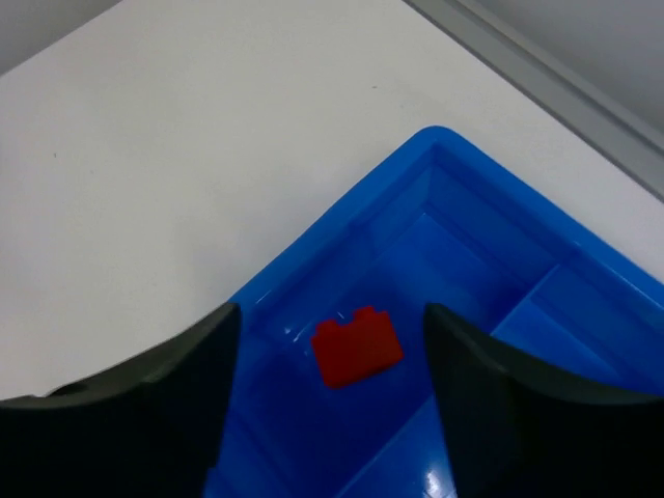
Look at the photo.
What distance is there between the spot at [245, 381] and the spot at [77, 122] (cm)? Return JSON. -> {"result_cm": 26.9}
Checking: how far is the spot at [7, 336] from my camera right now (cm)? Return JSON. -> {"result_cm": 28.1}
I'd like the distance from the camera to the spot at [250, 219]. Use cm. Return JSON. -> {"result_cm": 29.1}
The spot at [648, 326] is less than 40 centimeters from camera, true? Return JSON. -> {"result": true}
